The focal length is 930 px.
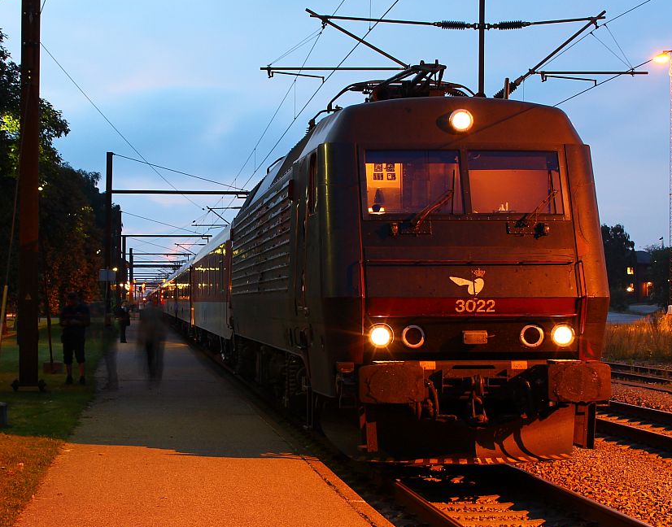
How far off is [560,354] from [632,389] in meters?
9.44

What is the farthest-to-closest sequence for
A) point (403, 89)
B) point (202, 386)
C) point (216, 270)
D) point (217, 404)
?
1. point (216, 270)
2. point (202, 386)
3. point (217, 404)
4. point (403, 89)

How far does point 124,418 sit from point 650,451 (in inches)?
266

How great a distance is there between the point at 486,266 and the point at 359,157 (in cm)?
151

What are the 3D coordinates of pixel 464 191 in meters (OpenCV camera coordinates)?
(1.17, -0.65, 8.39)

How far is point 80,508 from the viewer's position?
23.2 feet

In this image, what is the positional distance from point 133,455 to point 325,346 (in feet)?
8.73

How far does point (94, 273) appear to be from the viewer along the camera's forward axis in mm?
65536

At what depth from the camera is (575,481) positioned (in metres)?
8.58

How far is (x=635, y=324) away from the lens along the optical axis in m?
33.0

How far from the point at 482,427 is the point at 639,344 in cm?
2017

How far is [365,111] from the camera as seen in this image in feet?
28.1

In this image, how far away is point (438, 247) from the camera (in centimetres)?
807

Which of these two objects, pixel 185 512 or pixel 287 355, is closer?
pixel 185 512

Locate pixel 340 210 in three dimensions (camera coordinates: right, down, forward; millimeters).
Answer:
(39, -466, 8137)

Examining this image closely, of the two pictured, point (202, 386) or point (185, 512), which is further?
point (202, 386)

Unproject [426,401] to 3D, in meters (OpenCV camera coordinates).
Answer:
(0.76, 1.16, 7.85)

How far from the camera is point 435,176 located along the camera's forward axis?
8416 mm

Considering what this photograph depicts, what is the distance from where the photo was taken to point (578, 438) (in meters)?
8.35

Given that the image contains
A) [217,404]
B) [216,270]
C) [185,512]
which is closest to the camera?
[185,512]

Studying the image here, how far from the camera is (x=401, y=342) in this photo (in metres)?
7.93

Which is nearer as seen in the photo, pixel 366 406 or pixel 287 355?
pixel 366 406

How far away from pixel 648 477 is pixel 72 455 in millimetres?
5646
